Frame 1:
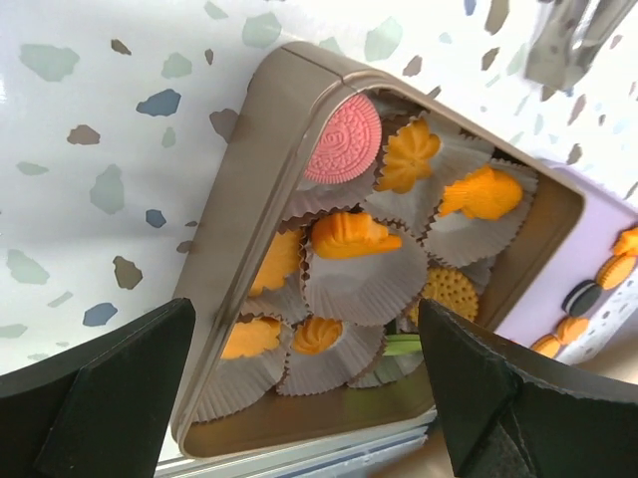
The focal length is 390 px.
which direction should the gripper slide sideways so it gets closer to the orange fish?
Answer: Right
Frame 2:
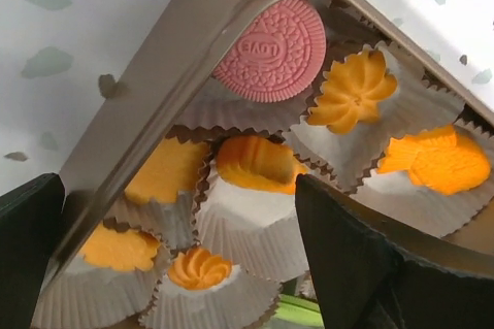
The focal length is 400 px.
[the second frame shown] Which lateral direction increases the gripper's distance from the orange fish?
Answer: Left
